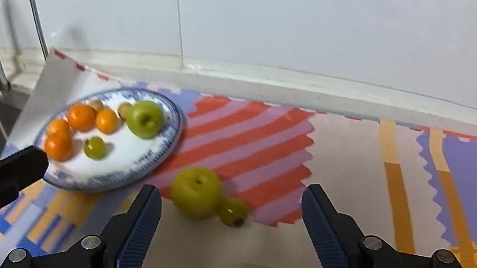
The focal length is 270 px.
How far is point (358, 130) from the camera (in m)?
0.35
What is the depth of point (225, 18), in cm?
36.2
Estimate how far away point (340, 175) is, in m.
0.29
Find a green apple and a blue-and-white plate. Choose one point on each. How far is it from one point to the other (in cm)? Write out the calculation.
Green apple: at (196, 190), depth ≈ 23.0 cm
Blue-and-white plate: at (133, 157), depth ≈ 31.3 cm
Gap across the image ≈ 9.0 cm
Depth gap = 31.3 − 23.0 = 8.3 cm
Total distance = √(gap across the image² + depth gap²) = √(9.0² + 8.3²) = 12.2 cm
